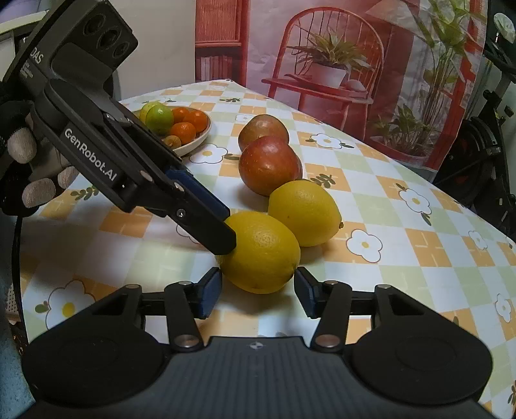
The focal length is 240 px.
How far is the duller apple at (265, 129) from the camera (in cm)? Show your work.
True span ≈ 5.9 cm
Edges: (238, 134), (285, 127)
Span in the image = √((285 − 238)² + (134 − 127)²) = 48 px
Distance = focal length × true span / span in the image = 240 × 5.9 / 48 = 29.5 cm
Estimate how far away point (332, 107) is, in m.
0.881
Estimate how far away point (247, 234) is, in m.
0.137
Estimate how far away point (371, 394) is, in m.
0.034
